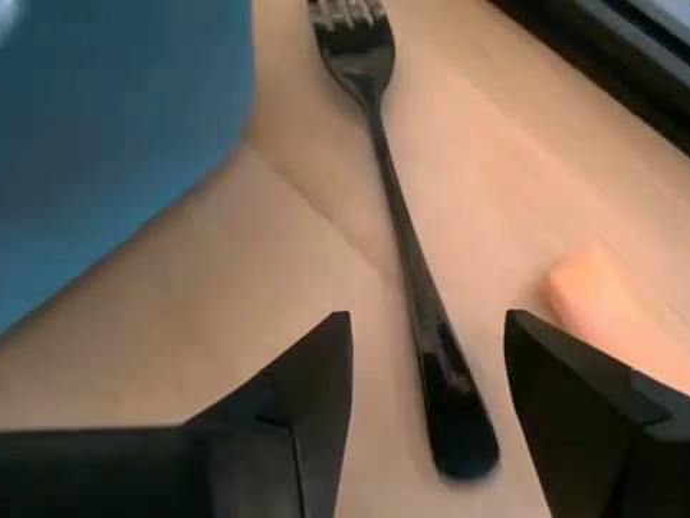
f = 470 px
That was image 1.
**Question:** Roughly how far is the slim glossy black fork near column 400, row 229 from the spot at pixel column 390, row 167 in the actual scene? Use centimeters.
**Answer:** 2.0 centimeters

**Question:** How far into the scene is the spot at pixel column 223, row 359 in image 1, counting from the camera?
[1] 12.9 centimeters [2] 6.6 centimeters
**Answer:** [1] 12.9 centimeters

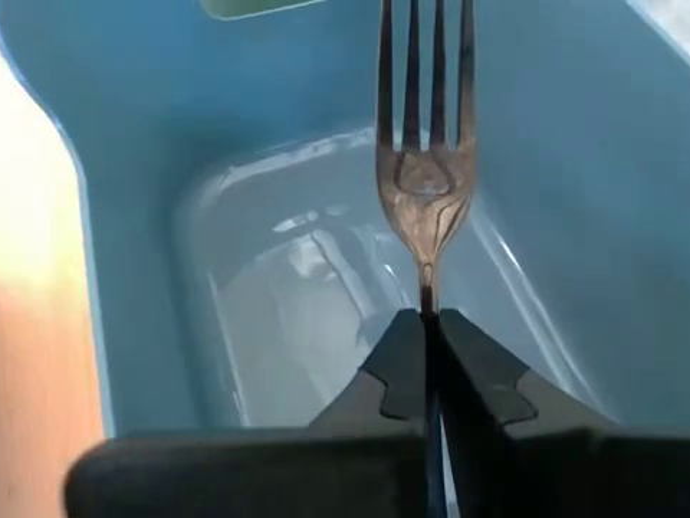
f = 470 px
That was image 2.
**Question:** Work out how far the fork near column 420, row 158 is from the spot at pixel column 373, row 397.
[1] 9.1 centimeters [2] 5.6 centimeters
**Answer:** [2] 5.6 centimeters

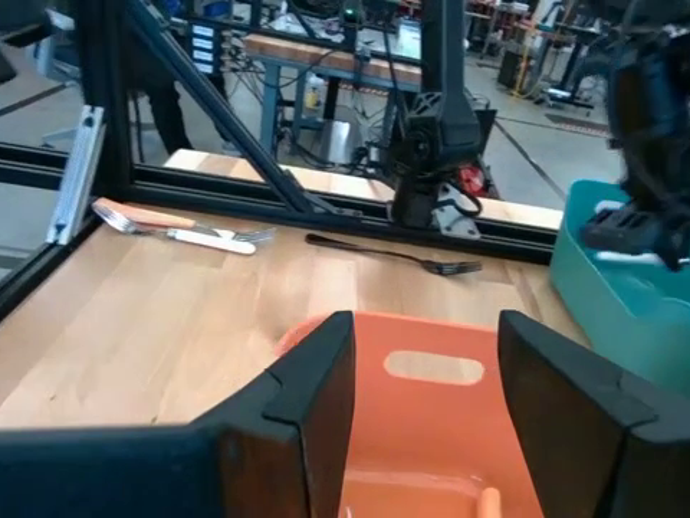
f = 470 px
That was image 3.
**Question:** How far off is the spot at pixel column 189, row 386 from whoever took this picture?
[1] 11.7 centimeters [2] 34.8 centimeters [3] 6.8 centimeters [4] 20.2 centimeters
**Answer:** [2] 34.8 centimeters

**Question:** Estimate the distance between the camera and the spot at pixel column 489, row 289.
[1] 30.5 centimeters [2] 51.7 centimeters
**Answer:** [2] 51.7 centimeters

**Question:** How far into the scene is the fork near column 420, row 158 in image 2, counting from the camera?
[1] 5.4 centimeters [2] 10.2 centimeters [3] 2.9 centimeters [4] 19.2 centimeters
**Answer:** [2] 10.2 centimeters

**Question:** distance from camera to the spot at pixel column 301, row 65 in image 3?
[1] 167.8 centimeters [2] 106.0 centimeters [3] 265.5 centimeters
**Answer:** [1] 167.8 centimeters

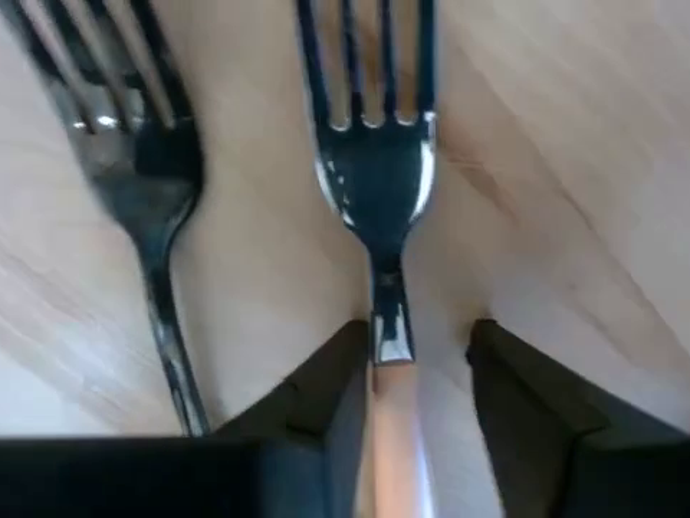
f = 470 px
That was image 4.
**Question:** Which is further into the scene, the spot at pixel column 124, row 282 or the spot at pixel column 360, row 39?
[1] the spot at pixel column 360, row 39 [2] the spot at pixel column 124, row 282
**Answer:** [2] the spot at pixel column 124, row 282

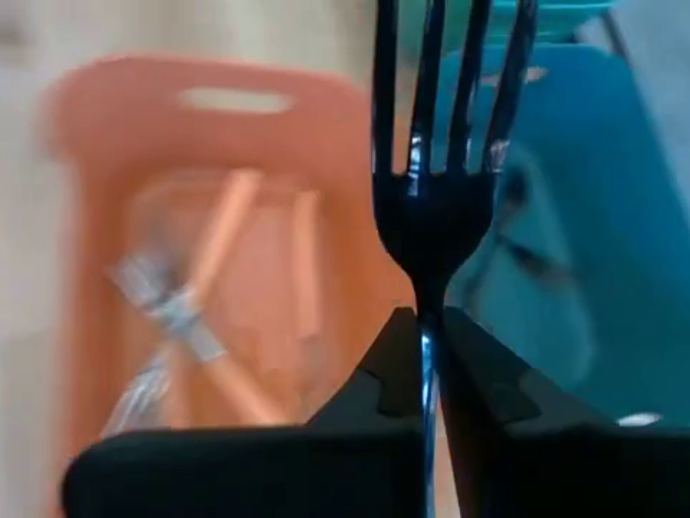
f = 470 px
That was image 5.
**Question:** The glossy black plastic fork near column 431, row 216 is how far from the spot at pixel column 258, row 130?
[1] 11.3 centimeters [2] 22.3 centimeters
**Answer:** [2] 22.3 centimeters

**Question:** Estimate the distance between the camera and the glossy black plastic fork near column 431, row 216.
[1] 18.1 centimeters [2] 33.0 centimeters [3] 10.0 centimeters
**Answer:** [3] 10.0 centimeters

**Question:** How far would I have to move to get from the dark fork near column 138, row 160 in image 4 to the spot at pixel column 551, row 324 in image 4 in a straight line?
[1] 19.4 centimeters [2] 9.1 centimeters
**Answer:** [2] 9.1 centimeters

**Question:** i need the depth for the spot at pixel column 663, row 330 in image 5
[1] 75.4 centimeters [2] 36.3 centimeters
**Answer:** [2] 36.3 centimeters

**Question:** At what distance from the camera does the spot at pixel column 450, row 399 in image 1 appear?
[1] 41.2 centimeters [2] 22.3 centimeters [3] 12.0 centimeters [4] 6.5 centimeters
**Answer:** [3] 12.0 centimeters

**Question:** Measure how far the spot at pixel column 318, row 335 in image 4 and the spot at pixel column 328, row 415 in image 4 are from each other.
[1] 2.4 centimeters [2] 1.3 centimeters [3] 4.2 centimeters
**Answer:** [3] 4.2 centimeters

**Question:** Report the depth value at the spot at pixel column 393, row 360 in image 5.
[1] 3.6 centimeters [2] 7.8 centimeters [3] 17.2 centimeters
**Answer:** [2] 7.8 centimeters

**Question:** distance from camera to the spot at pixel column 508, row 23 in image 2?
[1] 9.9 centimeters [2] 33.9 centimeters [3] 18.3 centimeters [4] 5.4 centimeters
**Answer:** [3] 18.3 centimeters

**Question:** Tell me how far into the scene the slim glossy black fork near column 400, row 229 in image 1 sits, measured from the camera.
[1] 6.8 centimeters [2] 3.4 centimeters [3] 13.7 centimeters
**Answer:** [3] 13.7 centimeters

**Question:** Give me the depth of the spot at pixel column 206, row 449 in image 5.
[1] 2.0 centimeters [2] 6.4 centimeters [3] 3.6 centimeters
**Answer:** [3] 3.6 centimeters

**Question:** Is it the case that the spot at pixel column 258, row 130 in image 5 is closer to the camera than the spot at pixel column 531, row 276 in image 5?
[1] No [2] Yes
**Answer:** [2] Yes

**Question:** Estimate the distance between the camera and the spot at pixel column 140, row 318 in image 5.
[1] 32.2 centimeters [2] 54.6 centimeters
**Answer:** [1] 32.2 centimeters

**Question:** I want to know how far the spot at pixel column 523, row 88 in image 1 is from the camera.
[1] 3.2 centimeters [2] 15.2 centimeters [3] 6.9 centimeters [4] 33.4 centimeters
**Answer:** [2] 15.2 centimeters

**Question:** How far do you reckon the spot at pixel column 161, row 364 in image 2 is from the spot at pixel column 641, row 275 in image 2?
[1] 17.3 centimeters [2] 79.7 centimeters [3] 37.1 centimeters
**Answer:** [1] 17.3 centimeters

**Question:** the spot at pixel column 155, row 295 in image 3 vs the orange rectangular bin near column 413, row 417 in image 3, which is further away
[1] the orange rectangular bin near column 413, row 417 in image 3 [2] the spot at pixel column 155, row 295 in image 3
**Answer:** [2] the spot at pixel column 155, row 295 in image 3

